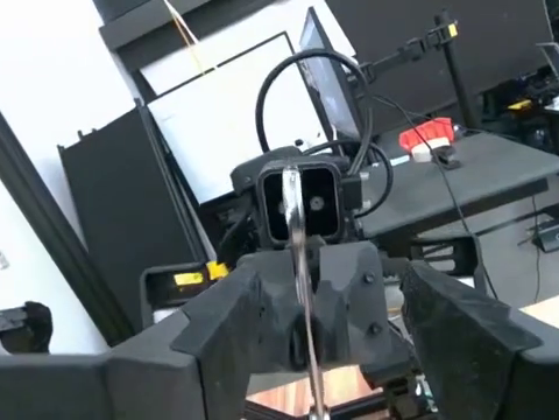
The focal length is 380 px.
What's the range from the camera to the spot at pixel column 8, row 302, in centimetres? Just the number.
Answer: 241.1
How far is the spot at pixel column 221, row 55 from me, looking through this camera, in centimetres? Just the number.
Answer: 326.2
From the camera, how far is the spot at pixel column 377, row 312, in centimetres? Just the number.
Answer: 17.5
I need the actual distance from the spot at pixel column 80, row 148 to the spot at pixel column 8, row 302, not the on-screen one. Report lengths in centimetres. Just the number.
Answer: 113.6
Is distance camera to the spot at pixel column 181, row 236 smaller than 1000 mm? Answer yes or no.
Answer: No.
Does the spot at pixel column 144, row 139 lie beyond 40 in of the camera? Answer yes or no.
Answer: Yes.
